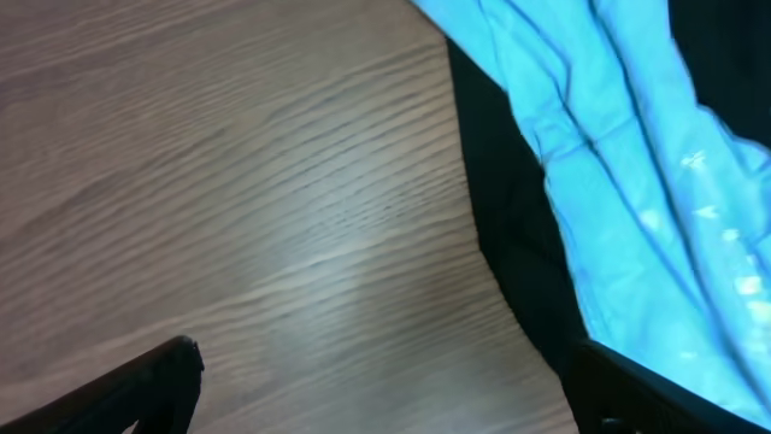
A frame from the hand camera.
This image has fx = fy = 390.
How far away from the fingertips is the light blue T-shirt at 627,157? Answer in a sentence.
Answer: The gap from the gripper tips to the light blue T-shirt at 627,157 is around 25.2 centimetres.
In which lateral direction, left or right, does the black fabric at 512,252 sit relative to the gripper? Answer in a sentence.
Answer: In this image, the black fabric at 512,252 sits on the gripper's right.
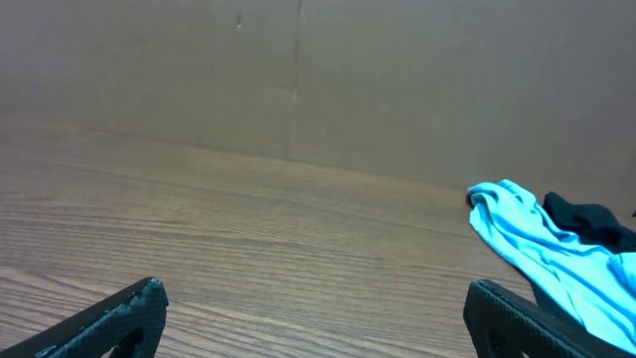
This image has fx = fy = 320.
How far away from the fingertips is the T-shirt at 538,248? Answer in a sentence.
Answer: The gap from the gripper tips to the T-shirt at 538,248 is around 44.6 centimetres.
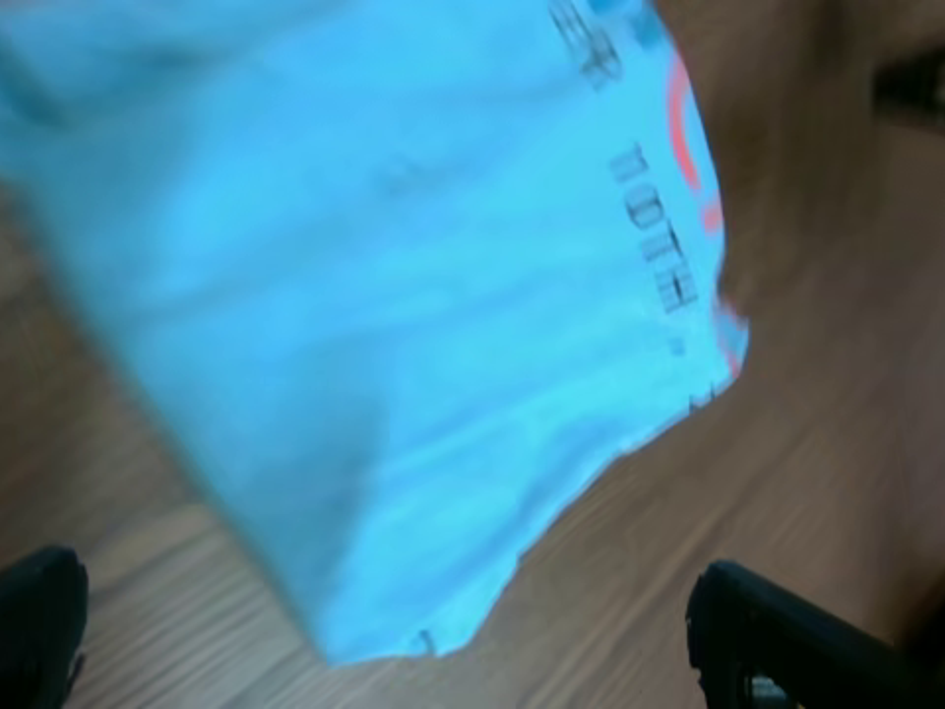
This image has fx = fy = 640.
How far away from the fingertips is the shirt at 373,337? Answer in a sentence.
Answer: The gap from the gripper tips to the shirt at 373,337 is around 10.9 centimetres.
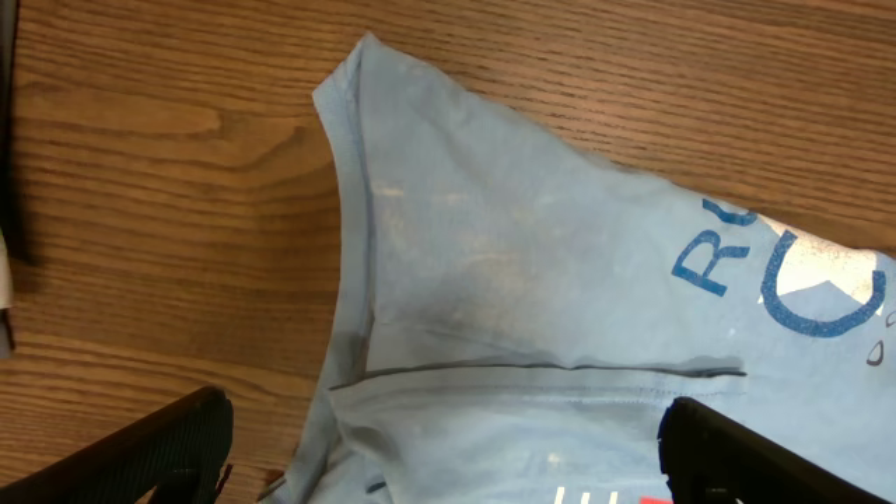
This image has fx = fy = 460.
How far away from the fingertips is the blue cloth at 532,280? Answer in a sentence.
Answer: The gap from the gripper tips to the blue cloth at 532,280 is around 13.0 centimetres.
